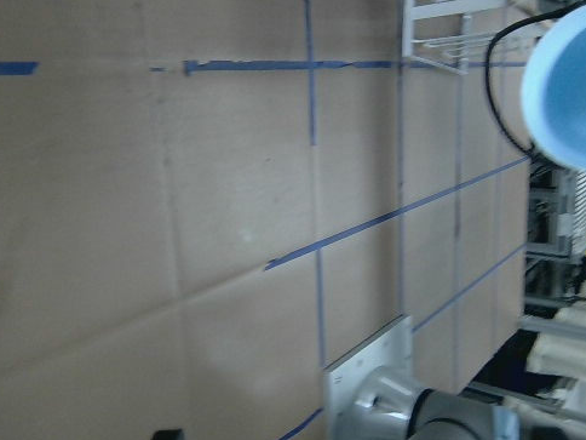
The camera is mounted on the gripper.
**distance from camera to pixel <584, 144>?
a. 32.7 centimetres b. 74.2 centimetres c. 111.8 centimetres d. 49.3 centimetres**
a

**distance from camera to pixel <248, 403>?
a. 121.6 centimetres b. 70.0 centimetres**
b

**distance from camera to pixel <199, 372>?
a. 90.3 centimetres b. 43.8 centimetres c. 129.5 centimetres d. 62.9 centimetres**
d

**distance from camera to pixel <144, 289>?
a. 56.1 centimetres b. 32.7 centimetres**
a

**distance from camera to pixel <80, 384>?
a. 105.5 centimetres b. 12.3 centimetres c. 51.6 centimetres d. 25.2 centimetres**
c

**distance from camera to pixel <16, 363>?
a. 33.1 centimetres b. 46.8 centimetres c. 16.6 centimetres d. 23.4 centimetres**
b

